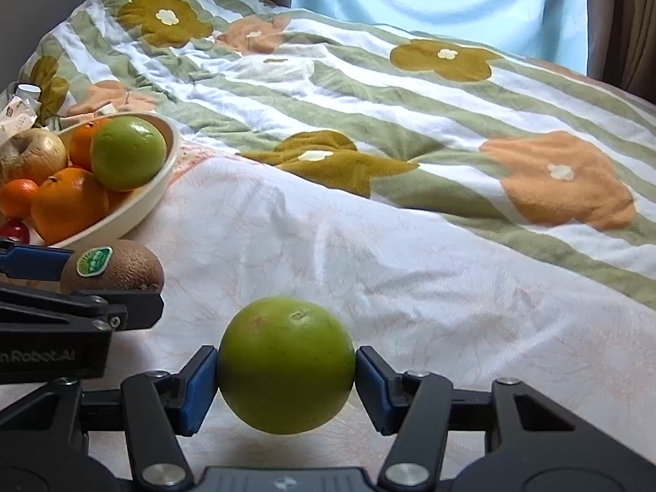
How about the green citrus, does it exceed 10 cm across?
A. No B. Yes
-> A. No
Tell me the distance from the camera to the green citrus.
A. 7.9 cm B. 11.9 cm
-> B. 11.9 cm
